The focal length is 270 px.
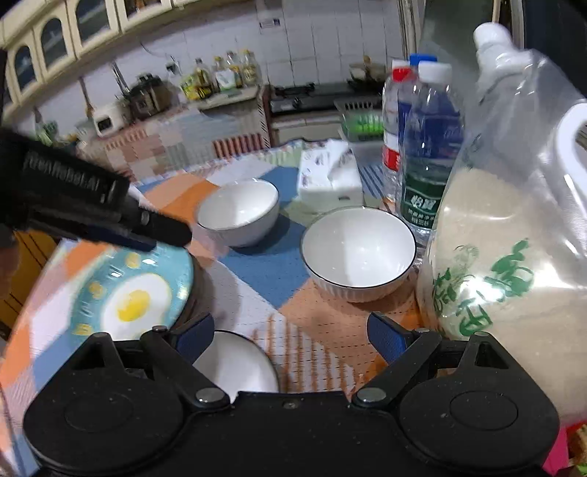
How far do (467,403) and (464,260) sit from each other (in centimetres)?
12.7

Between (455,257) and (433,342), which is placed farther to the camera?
(455,257)

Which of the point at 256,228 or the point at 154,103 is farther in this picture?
the point at 154,103

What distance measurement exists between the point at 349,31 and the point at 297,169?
4.606ft

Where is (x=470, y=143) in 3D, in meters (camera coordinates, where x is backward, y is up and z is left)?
(-0.151, 0.078, -0.127)

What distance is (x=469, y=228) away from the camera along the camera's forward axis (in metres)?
0.149

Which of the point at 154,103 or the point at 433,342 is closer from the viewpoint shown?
the point at 433,342

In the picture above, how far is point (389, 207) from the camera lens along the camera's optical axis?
1.313ft

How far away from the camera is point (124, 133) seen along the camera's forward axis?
1240mm

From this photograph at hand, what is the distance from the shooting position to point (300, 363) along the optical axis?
251 millimetres

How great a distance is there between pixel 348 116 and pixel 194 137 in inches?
42.02

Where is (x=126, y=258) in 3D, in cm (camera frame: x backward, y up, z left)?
(-35.4, -0.6, 24.5)

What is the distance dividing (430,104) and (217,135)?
126.5cm

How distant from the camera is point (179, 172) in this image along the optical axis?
0.638m

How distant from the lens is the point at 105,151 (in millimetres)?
1223

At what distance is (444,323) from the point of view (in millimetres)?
147

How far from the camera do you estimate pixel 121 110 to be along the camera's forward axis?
4.183 ft
